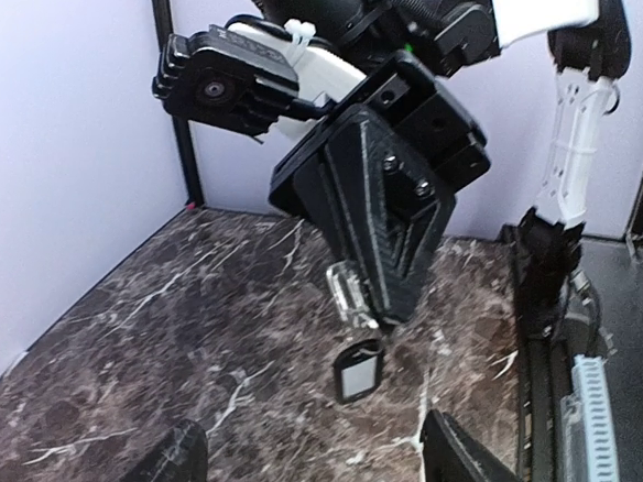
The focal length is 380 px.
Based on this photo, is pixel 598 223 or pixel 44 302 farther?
pixel 598 223

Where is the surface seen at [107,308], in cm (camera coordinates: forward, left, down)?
(56.5, 36.3, 11.6)

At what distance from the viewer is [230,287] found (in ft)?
1.967

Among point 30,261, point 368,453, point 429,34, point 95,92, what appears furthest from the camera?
point 95,92

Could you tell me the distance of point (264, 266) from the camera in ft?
2.116

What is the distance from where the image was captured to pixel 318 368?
0.456m

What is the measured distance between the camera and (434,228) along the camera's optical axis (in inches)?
6.09

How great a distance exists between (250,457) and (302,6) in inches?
15.97

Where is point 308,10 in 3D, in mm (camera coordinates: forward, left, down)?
(185, 6, -129)

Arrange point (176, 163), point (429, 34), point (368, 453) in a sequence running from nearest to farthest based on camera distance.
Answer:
1. point (429, 34)
2. point (368, 453)
3. point (176, 163)

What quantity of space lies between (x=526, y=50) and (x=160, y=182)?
2.618ft

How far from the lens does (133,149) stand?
0.713 metres

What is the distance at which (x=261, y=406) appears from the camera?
1.344 feet

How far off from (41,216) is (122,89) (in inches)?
12.06

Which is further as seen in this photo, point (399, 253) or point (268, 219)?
point (268, 219)

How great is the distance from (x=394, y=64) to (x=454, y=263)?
0.517 m

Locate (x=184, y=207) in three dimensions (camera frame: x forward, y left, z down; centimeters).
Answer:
(90.2, 34.3, -8.4)

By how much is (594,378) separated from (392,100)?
0.458 metres

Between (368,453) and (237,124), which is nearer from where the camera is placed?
(237,124)

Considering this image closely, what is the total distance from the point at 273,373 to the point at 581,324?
44.7cm

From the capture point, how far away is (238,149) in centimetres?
83.4

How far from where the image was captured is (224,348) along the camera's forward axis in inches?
19.29

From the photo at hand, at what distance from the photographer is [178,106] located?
0.131m
